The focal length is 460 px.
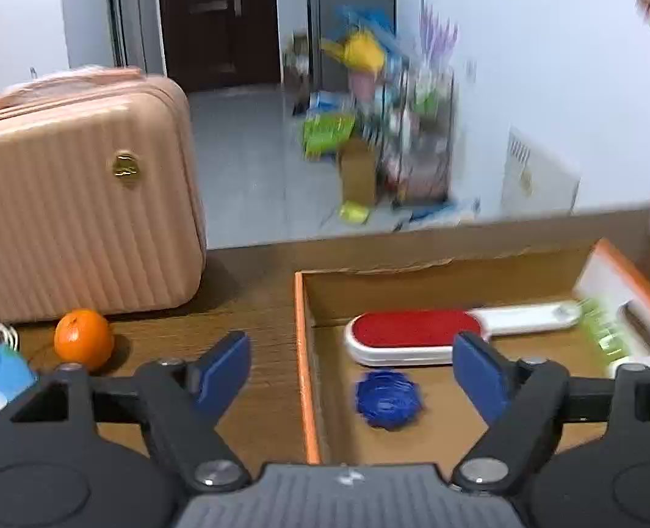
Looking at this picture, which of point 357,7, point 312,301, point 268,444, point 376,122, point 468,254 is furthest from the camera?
point 357,7

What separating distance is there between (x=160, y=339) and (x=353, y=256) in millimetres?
254

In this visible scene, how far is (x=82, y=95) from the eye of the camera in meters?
0.379

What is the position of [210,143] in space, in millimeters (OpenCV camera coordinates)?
(-851, -873, 3196)

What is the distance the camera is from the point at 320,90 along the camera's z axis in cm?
298.9

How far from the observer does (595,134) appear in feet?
3.313

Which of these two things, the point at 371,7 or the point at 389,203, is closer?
the point at 389,203

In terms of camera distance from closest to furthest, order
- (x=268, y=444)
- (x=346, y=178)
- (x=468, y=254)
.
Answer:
1. (x=268, y=444)
2. (x=468, y=254)
3. (x=346, y=178)

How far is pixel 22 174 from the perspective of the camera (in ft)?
1.183

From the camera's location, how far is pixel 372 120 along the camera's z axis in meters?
2.420

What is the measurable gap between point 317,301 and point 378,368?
8.8cm

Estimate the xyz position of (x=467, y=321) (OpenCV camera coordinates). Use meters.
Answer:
(0.133, 0.056, 0.414)

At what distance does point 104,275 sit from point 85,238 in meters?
0.046

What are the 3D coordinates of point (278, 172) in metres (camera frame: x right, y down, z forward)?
(-0.285, -0.545, 2.687)

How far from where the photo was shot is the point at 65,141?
354mm

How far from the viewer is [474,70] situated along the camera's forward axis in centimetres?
167.6

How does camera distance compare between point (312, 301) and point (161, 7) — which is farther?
point (161, 7)

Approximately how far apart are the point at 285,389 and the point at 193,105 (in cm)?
425.7

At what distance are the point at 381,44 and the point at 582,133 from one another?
1.586m

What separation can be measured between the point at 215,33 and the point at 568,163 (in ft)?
13.118

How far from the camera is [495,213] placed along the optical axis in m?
1.671

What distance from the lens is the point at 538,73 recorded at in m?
1.231

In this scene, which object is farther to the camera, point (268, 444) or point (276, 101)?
point (276, 101)
